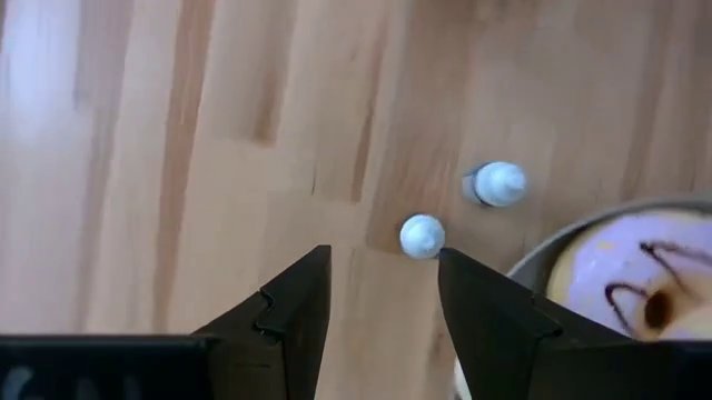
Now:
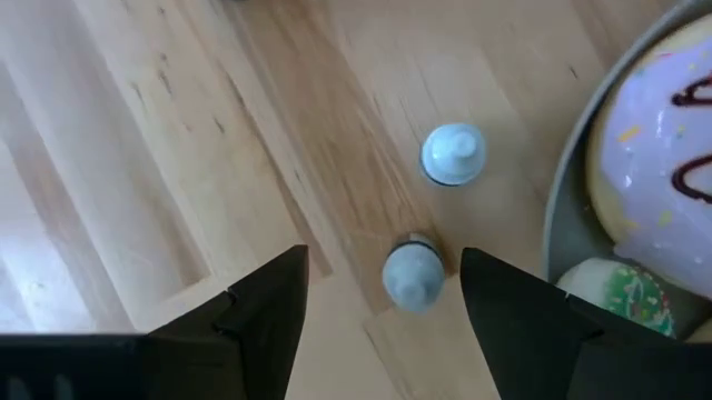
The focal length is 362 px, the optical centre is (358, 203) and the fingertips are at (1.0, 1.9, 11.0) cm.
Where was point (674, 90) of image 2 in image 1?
[646, 239]
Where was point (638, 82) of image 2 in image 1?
[631, 223]
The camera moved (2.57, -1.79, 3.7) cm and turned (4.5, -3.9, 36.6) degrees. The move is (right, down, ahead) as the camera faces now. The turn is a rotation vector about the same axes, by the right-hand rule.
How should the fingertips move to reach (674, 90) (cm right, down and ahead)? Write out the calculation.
In image 1: (646, 239)
Lens distortion: small, but the shift is too small to rely on once the turn is undone
Estimated depth ≈ 9.3 cm
Right of the camera = (x − centre x) × depth ÷ focal length = (674 − 358) × 9.3 ÷ 362 = 8.1 cm
Down from the camera = (y − centre y) × depth ÷ focal length = (90 − 203) × 9.3 ÷ 362 = -2.9 cm
From the fingertips = (right, down, depth) − fingertips = (8.1, -2.9, 9.3) − (1.0, 1.9, 11.0) = (7.1, -4.8, -1.7) cm
Between the fingers? no
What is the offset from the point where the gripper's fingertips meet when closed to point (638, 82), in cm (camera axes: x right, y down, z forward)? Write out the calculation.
In image 1: (631, 223)
Lens distortion: small, but the shift is too small to rely on once the turn is undone
Estimated depth ≈ 9.8 cm
Right of the camera = (x − centre x) × depth ÷ focal length = (638 − 358) × 9.8 ÷ 362 = 7.6 cm
Down from the camera = (y − centre y) × depth ÷ focal length = (82 − 203) × 9.8 ÷ 362 = -3.3 cm
From the fingertips = (right, down, depth) − fingertips = (7.6, -3.3, 9.8) − (1.0, 1.9, 11.0) = (6.6, -5.2, -1.2) cm
Between the fingers? no
